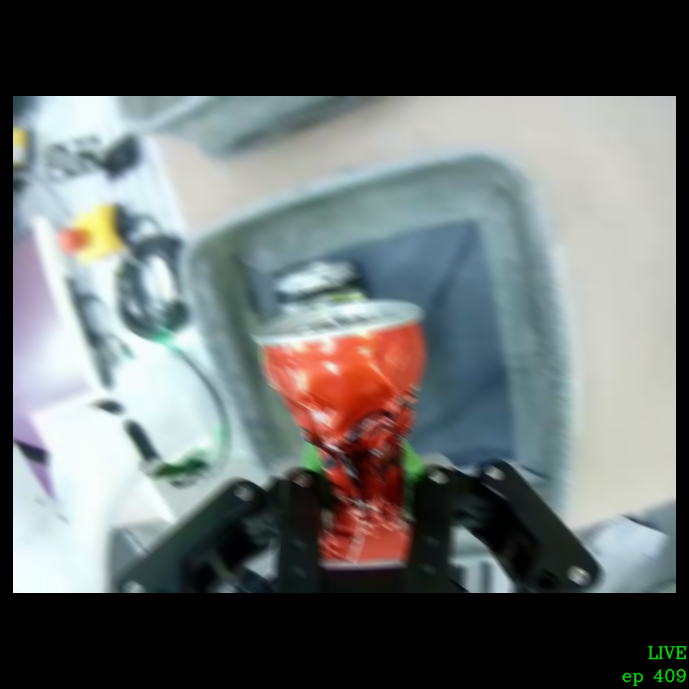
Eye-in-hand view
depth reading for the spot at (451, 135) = 9.1 inches
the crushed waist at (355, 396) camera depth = 4.1 inches
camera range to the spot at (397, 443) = 4.4 inches
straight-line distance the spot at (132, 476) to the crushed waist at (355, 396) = 15.6 inches
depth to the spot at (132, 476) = 14.9 inches
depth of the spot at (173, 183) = 11.6 inches
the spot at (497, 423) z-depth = 11.4 inches
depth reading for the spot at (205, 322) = 9.5 inches
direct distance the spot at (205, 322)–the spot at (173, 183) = 6.2 inches
